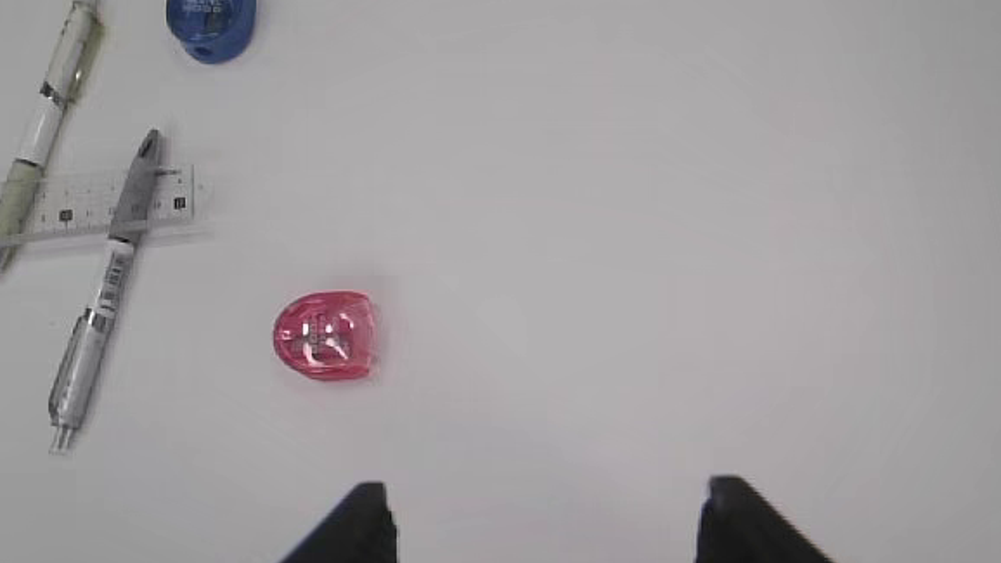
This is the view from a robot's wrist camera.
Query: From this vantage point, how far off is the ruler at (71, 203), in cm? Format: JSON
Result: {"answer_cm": 38.1}
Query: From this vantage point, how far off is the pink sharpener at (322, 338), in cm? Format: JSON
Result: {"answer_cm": 36.0}
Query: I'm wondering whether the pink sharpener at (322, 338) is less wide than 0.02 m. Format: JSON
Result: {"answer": false}
